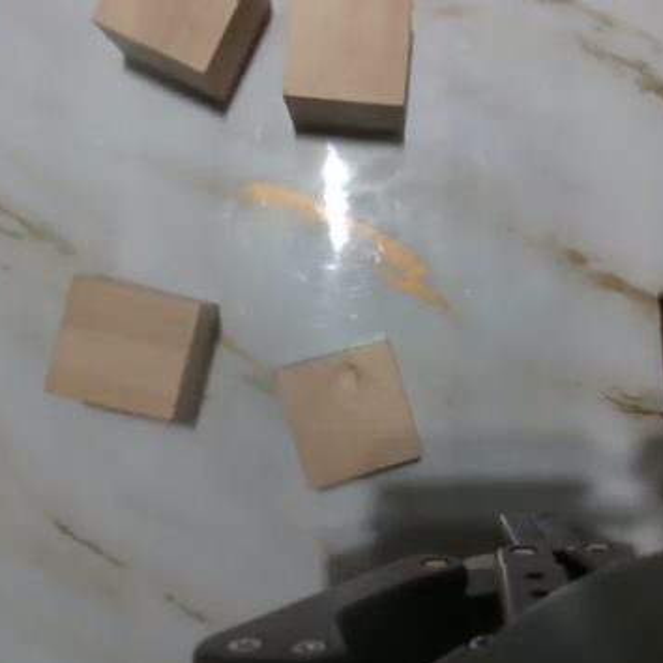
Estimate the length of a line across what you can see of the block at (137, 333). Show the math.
Real span ≈ 4.9 cm
Endpoints: (119, 411), (148, 289)
Span in pixels = √((148 − 119)² + (411 − 289)²) = 125 px
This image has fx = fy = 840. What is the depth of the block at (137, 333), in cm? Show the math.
Distance from the camera = focal length × real span ÷ span in pixels = 840 × 4.9 ÷ 125 = 32.9 cm
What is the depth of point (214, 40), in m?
0.333
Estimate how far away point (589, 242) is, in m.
0.387
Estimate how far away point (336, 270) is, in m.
0.384
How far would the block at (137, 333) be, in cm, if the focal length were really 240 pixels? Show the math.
Distance from the camera = focal length × real span ÷ span in pixels = 240 × 4.9 ÷ 125 = 9.4 cm
